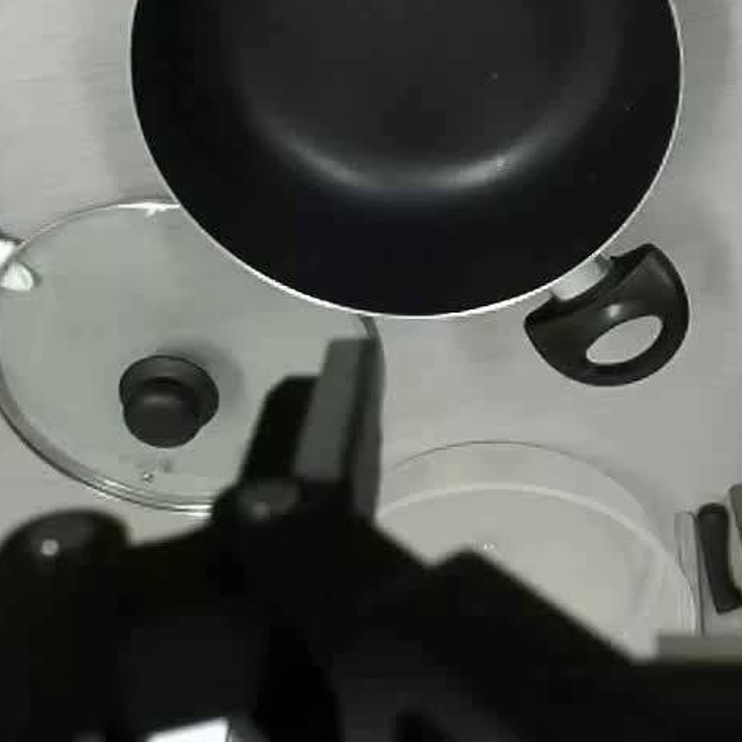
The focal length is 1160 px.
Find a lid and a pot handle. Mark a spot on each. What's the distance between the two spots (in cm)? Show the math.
Lid: at (146, 341), depth ≈ 71.5 cm
Pot handle: at (643, 291), depth ≈ 56.3 cm
Difference across the image ≈ 28.7 cm
Depth difference = 71.5 − 56.3 = 15.2 cm
Straight-line distance = √(difference across the image² + depth difference²) = √(28.7² + 15.2²) = 32.5 cm
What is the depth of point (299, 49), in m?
0.604
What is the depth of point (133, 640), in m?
0.101
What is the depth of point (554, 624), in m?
0.091
